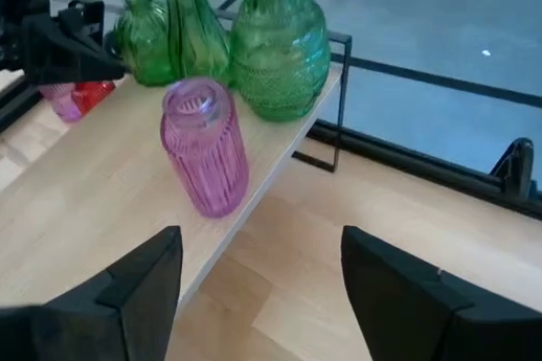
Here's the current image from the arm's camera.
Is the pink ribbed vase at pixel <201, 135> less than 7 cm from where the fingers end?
no

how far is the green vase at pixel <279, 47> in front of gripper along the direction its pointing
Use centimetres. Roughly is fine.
15 cm or so.

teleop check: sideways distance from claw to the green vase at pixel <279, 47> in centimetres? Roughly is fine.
2 cm to the right, more or less.

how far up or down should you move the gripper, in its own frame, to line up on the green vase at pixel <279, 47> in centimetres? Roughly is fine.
Should be 6 cm up.

